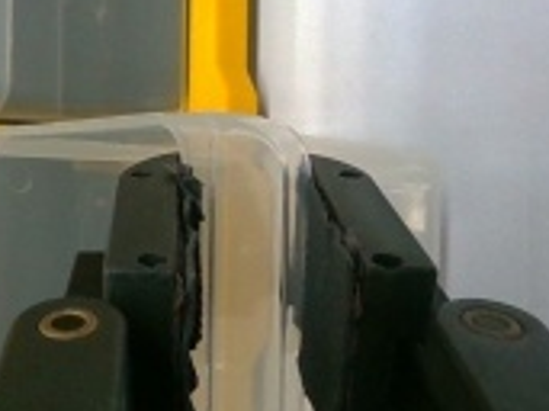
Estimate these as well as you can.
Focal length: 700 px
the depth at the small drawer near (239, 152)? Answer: 9.2 centimetres.
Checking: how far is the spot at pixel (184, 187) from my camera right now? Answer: 9.3 centimetres.
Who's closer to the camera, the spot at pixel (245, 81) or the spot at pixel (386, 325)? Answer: The spot at pixel (386, 325).
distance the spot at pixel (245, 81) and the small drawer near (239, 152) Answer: 11.7 centimetres.
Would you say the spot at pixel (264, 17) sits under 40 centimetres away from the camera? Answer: Yes.
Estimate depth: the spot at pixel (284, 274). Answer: 9.9 centimetres.
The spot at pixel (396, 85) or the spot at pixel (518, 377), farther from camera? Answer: The spot at pixel (396, 85).
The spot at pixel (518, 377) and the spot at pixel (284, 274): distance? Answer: 3.7 centimetres.
